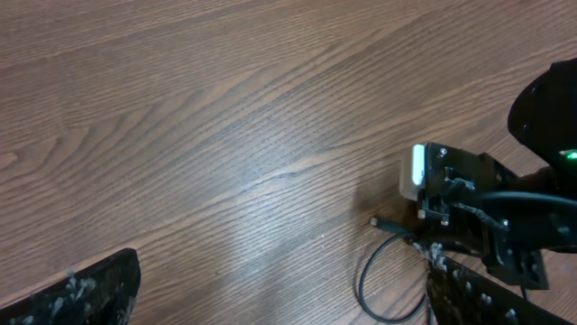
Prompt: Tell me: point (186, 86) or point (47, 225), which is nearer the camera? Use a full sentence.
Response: Comparing point (186, 86) with point (47, 225), the nearer to the camera is point (47, 225).

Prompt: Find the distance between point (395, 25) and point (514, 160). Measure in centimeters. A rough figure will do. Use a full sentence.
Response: From point (395, 25) to point (514, 160) it is 24 centimeters.

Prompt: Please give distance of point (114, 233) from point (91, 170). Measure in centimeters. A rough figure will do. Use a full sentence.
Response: The distance of point (114, 233) from point (91, 170) is about 7 centimeters.

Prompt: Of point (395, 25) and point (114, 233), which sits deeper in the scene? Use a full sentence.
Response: Seen from the camera, of point (395, 25) and point (114, 233) the further one is point (395, 25).

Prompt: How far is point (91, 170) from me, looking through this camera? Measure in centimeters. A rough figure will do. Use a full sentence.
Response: The range from the camera to point (91, 170) is 28 centimeters.

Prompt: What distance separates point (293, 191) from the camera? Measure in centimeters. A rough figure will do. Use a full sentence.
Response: Along the camera's viewing axis, point (293, 191) is 32 centimeters out.

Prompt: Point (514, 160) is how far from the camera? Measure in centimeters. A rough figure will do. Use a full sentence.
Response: In camera coordinates, point (514, 160) has a depth of 39 centimeters.

